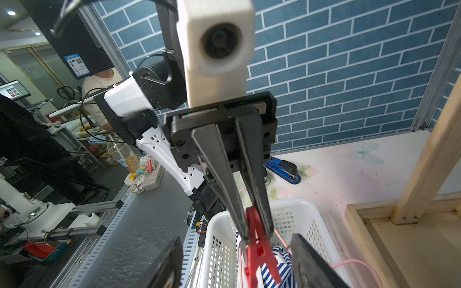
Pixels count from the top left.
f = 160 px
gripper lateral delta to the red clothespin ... right by 1.9 cm
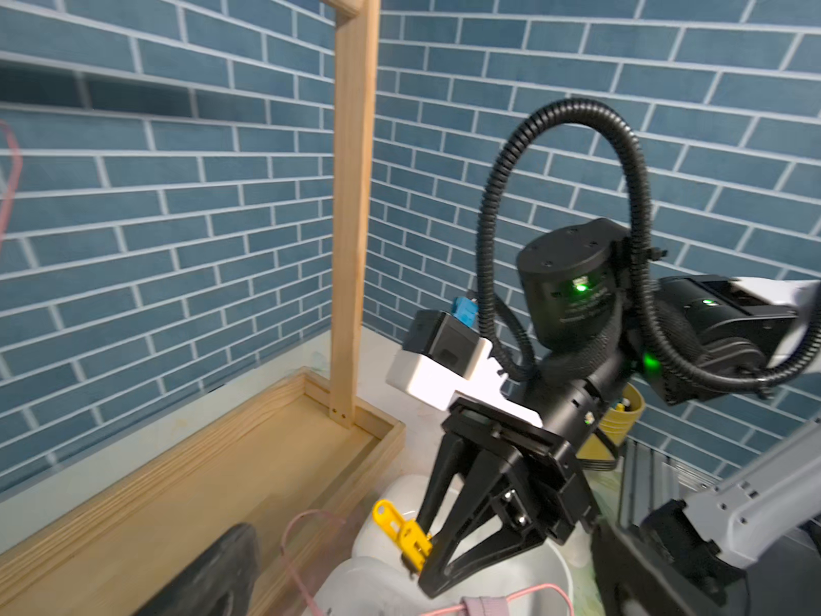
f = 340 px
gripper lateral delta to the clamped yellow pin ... left by 0.9 cm
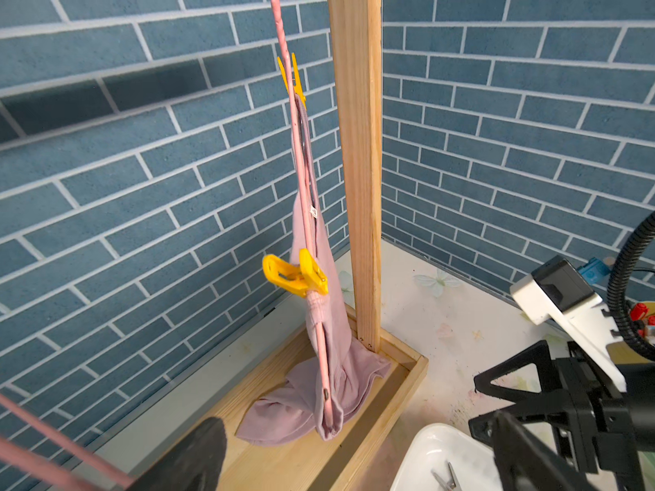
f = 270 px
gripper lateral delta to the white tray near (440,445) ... right by 12.8 cm
